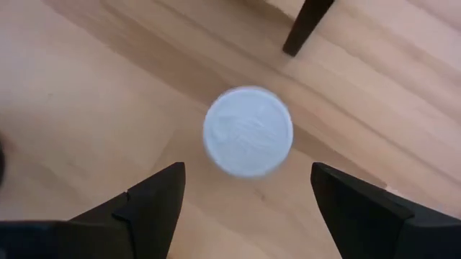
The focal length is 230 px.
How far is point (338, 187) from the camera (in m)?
0.085
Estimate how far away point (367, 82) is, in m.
0.168
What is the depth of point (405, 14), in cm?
16.5
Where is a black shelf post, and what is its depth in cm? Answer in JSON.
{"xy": [305, 26], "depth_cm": 13.5}
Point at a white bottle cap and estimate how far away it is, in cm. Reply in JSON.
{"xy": [249, 131], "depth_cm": 9.7}
